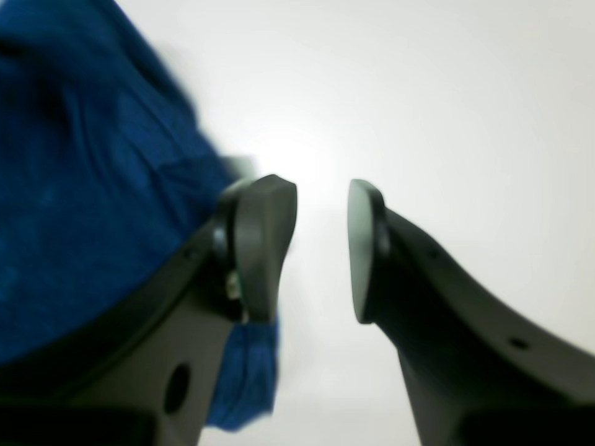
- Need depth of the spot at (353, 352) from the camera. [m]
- 0.228 m
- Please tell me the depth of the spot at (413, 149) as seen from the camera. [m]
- 0.196 m
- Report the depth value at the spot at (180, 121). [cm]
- 15.8 cm
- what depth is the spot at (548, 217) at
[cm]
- 24.9 cm
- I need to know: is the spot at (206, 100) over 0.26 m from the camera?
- nope
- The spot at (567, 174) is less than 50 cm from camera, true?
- yep
